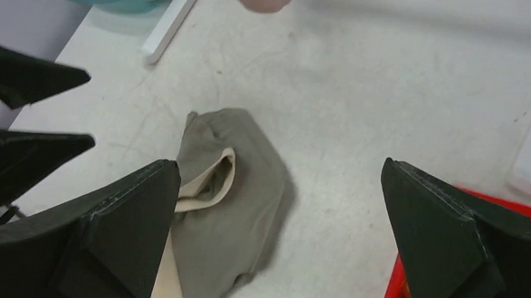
Determine how far the end effector tips are from the cloth seen at (x=234, y=179). Roughly is fine. Tell me briefly. Around 34 centimeters, I'd say.
